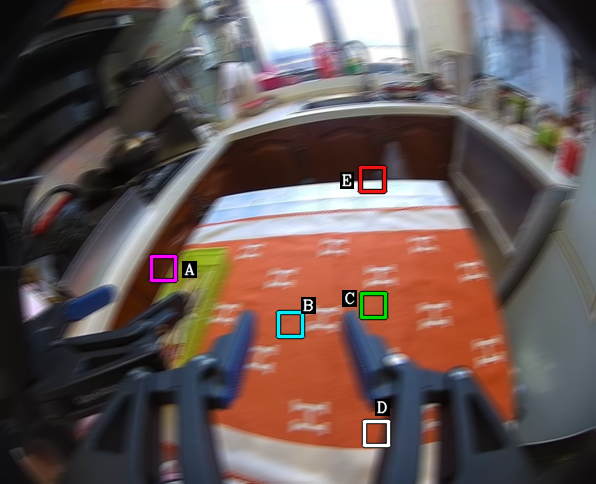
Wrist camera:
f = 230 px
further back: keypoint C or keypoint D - keypoint C
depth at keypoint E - 1.034 metres
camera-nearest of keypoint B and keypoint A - keypoint B
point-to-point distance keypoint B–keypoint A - 0.434 metres
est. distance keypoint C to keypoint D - 0.189 metres
